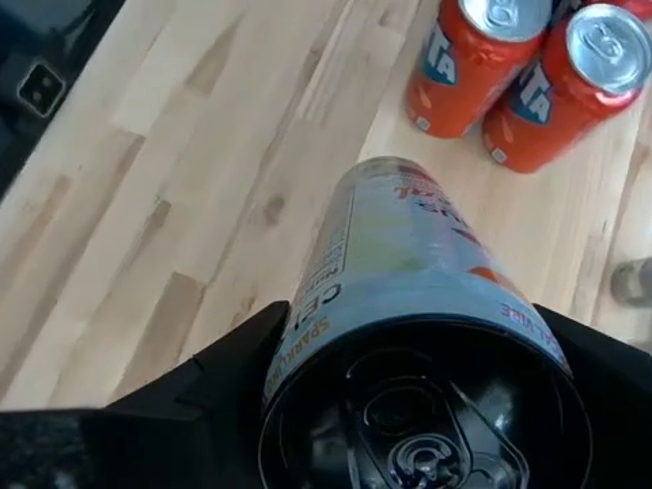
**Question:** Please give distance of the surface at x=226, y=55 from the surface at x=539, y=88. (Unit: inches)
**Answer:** 15 in

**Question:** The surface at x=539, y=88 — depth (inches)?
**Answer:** 10 in

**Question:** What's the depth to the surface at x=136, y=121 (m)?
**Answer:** 0.50 m

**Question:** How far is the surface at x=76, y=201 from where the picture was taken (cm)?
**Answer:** 48 cm

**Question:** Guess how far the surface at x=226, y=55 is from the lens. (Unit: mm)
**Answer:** 518 mm

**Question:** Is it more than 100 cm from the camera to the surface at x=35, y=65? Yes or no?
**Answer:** No

